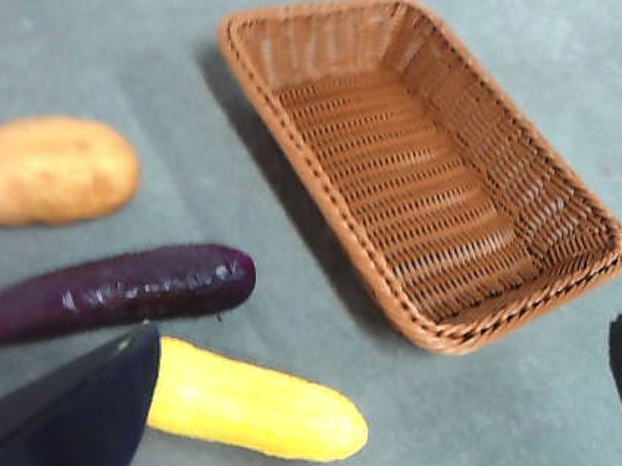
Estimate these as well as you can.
For alignment with the eggplant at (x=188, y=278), the direction of travel is left.
Along the tool axis, the basket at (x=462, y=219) sits beyond the tool tip by 13.9 inches.
For a straight-on approach to the corn, shift the end effector 3.4 inches left and 5.2 inches down.
The gap between the jaw tips and the rounded orange-brown potato is about 12.1 inches.
The horizontal offset in the image from the tool tip to the basket is 2.2 inches right.
